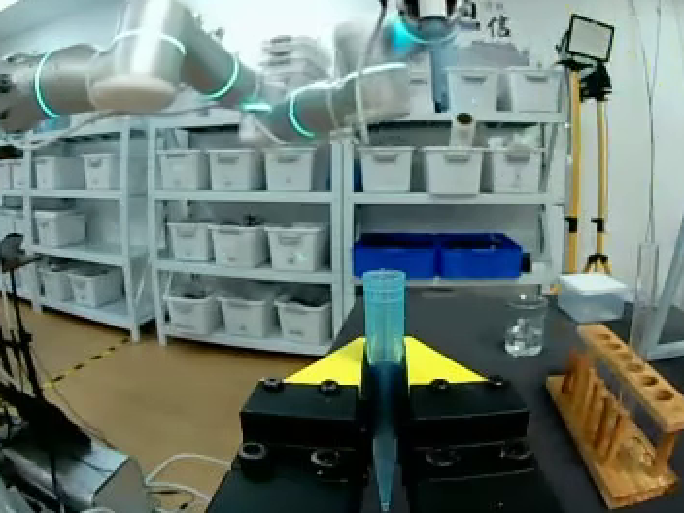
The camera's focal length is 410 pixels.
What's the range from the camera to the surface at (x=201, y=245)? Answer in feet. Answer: 8
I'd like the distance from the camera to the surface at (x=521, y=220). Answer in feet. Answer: 8
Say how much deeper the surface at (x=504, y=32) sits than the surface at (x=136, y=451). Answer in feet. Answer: 3
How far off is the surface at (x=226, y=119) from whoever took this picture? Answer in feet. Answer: 7
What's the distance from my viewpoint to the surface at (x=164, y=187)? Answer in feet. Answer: 7
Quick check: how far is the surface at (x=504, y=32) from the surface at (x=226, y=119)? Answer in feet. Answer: 6
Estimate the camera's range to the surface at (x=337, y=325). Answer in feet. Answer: 7
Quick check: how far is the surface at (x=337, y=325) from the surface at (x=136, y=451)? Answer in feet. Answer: 4
